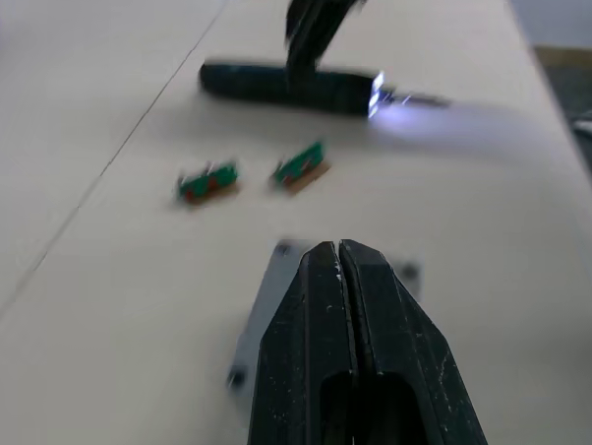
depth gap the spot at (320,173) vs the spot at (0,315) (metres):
0.071
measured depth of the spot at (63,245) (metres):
0.270
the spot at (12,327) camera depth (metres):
0.229
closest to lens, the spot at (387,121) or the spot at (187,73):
spot at (387,121)
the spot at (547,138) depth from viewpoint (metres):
0.329
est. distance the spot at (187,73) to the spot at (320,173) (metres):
0.229
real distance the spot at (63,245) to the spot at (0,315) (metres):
0.057
